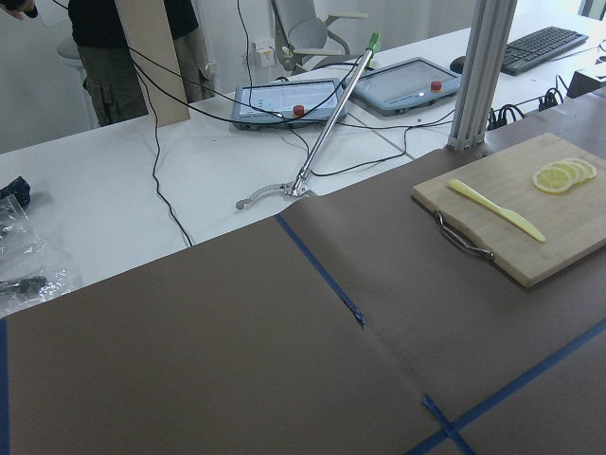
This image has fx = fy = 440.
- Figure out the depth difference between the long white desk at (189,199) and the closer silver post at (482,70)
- Looks like 8.1 in.
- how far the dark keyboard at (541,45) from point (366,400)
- About 56.1 in.
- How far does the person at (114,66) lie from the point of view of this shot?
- I'd say 53.3 in.
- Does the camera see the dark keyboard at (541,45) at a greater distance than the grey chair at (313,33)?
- no
